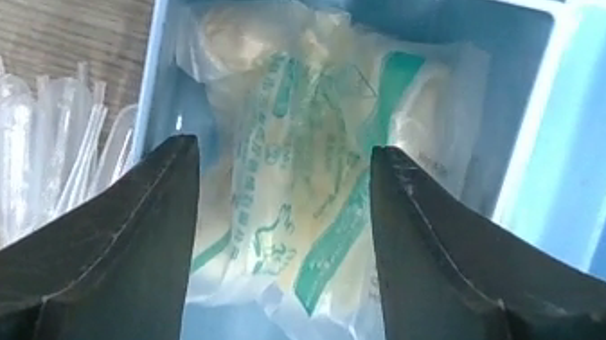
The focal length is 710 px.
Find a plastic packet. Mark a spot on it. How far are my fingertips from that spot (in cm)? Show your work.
Where the fingertips would meet: at (280, 163), depth ≈ 14.9 cm
Plastic packet: at (310, 89), depth ≈ 17.0 cm
Ahead = object depth - fingertip depth = 17.0 - 14.9 = 2.1 cm
Right of the fingertips ≈ 0.7 cm
Down from the fingertips ≈ -1.5 cm
Distance = √(ahead² + right² + down²) = √(2.1² + 0.7² + (-1.5)²) = 2.7 cm
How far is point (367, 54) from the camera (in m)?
0.178
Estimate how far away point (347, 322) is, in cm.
16.8
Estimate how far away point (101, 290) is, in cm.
7.9
